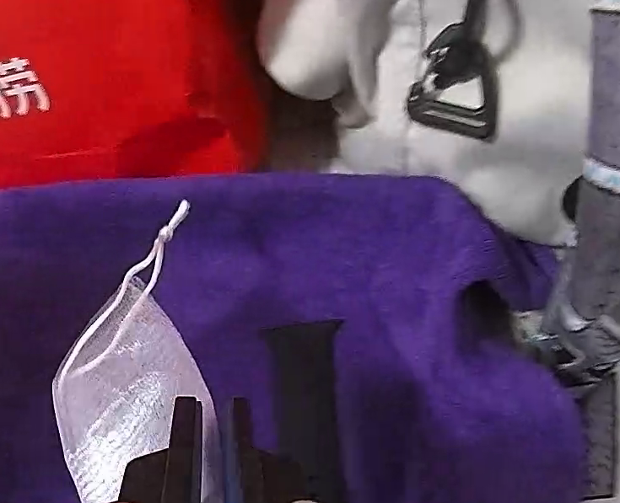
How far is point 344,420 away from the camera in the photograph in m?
0.17

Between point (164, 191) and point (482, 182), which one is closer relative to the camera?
point (482, 182)

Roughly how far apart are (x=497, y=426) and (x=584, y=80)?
0.369 feet

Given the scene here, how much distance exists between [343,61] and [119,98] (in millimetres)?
88

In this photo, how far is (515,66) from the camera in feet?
0.52

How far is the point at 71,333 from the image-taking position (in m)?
0.21

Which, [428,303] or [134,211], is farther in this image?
[134,211]

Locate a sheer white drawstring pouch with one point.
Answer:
[126, 382]

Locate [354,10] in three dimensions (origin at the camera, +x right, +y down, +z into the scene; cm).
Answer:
(1.9, -8.7, 17.4)

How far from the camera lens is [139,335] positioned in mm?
136

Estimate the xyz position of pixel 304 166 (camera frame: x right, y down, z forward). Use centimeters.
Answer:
(-0.2, -4.2, 25.6)

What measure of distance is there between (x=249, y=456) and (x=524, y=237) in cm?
15.2

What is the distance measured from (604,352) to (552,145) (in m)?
0.07

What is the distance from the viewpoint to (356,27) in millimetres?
179

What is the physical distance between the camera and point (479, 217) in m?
0.18

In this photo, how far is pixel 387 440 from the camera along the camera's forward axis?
0.17 metres

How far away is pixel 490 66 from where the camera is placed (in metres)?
0.16

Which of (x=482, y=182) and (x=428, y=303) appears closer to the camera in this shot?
(x=428, y=303)
